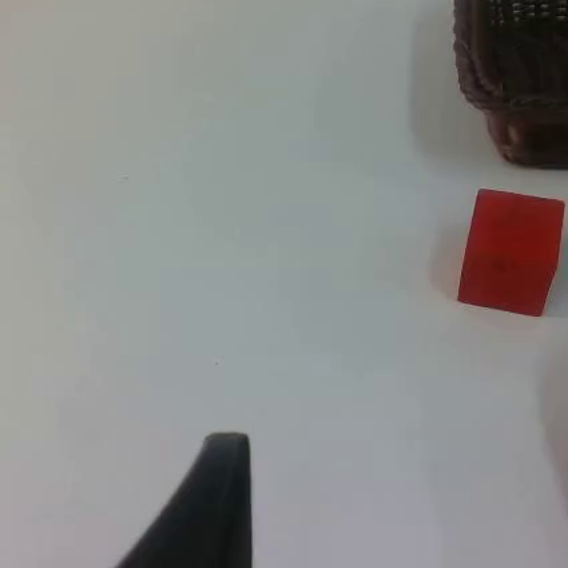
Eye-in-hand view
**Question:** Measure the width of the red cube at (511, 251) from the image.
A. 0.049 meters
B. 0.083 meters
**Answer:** A. 0.049 meters

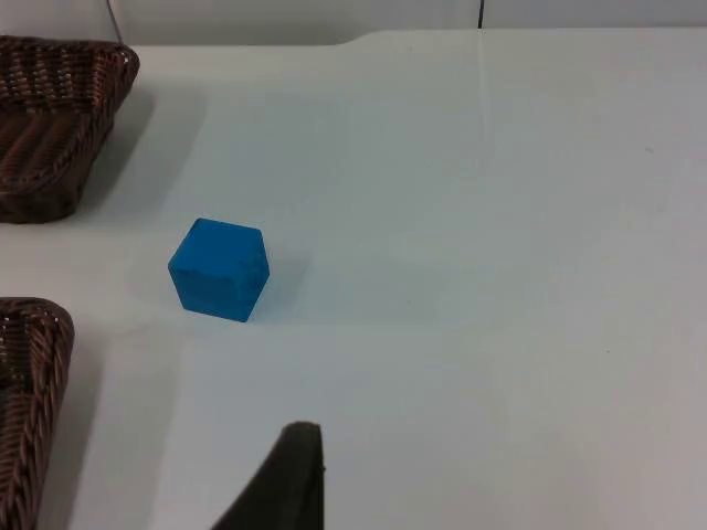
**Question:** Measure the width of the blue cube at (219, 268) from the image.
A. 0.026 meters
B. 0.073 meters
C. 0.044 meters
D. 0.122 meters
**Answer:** B. 0.073 meters

